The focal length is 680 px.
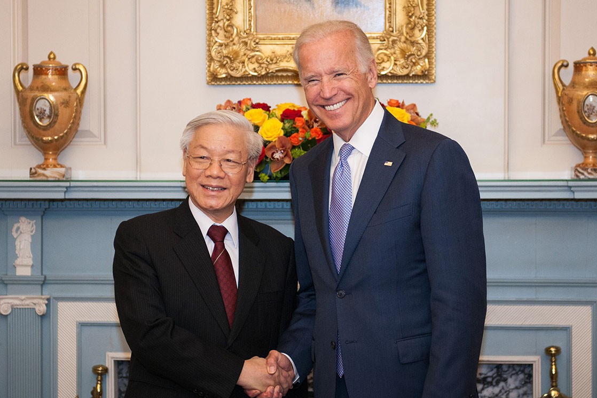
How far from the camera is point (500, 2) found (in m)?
3.43

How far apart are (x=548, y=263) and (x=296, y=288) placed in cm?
153

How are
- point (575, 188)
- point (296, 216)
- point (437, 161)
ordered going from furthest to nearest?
point (575, 188), point (296, 216), point (437, 161)

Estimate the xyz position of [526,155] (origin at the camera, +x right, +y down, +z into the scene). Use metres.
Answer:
(1.15, -0.22, 3.44)

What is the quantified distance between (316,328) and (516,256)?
5.21ft

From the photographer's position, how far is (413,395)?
1.97m

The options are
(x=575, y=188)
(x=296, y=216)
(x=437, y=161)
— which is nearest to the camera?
(x=437, y=161)

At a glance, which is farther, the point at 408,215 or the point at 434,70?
the point at 434,70

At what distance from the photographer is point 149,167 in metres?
3.56

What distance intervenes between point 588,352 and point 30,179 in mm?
2849

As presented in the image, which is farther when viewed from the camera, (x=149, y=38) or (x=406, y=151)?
(x=149, y=38)

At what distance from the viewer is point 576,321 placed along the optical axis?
3.34 meters

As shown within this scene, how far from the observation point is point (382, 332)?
1968 millimetres

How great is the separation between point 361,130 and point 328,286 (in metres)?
0.49

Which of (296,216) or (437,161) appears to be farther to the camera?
(296,216)

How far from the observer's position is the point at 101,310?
11.5 feet

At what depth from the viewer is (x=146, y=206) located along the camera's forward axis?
11.3 ft

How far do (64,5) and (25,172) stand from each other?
91 cm

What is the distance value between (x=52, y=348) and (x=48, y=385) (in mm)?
197

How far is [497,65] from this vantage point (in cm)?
343

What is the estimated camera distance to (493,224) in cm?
336

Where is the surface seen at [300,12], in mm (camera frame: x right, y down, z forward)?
(10, -958, 3514)

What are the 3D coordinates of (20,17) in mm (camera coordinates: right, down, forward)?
(-1459, -953, 3590)
